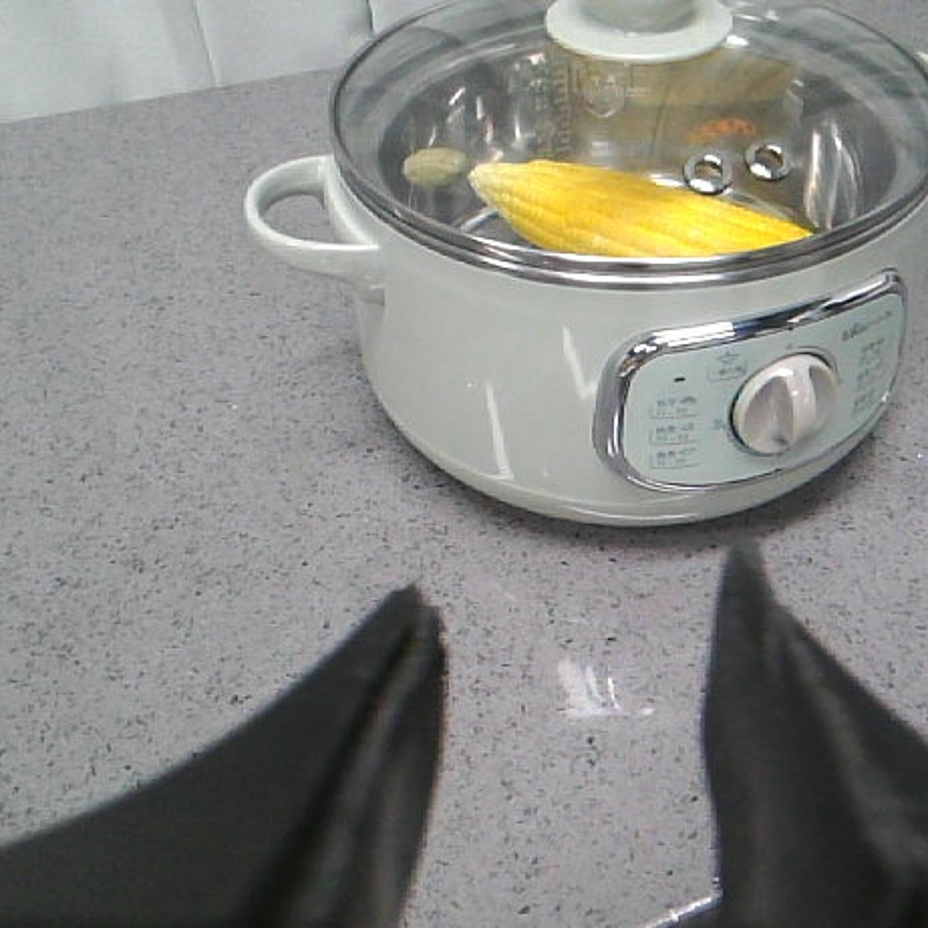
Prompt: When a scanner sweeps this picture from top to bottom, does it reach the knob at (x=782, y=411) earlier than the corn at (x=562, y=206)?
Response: No

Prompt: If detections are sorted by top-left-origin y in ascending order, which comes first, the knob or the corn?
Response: The corn

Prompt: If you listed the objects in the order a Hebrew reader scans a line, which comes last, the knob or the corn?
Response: The corn

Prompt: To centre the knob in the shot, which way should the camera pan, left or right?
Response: Right

